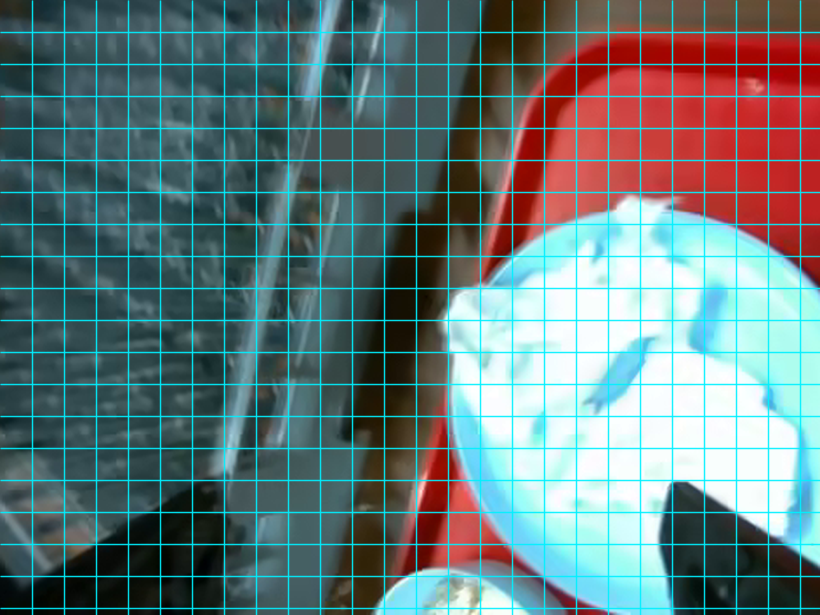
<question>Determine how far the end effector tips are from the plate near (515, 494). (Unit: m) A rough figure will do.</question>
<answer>0.22 meters</answer>
